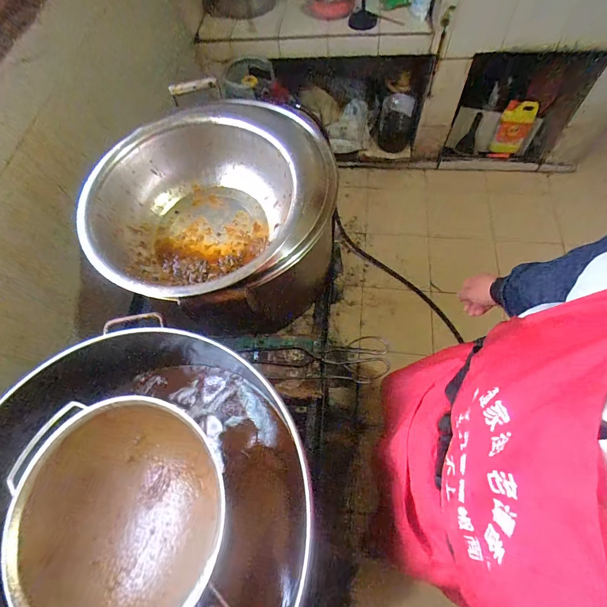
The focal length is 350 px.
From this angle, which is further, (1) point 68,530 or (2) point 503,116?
(2) point 503,116

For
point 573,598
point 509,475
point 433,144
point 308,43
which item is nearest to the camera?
point 573,598

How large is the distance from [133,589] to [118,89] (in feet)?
3.79

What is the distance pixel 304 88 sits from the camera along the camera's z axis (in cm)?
156.6

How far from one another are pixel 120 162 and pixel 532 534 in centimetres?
68.1

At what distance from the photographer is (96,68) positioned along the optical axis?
929mm

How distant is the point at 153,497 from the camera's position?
506mm

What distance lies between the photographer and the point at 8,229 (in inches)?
27.65

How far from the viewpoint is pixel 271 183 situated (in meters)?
0.61

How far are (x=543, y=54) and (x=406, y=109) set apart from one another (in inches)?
21.67

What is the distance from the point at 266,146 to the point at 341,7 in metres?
1.01

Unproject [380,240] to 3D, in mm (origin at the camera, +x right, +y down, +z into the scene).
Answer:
(389, -317, 1789)

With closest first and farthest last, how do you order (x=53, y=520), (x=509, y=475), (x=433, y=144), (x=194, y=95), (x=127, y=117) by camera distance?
1. (x=509, y=475)
2. (x=53, y=520)
3. (x=194, y=95)
4. (x=127, y=117)
5. (x=433, y=144)

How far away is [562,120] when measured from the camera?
1.76 meters

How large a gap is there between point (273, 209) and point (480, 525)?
1.700 ft

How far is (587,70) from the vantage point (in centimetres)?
156.0

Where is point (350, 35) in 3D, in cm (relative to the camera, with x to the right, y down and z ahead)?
(16.8, -95.2, 126.1)

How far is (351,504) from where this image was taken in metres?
0.71

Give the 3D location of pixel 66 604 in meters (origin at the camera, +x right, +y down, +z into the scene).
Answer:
(-0.289, 0.366, 0.431)

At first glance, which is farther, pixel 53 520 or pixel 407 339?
pixel 407 339

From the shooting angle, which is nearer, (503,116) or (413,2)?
(413,2)

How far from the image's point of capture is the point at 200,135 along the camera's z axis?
2.000ft

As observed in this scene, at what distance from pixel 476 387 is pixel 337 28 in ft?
4.54
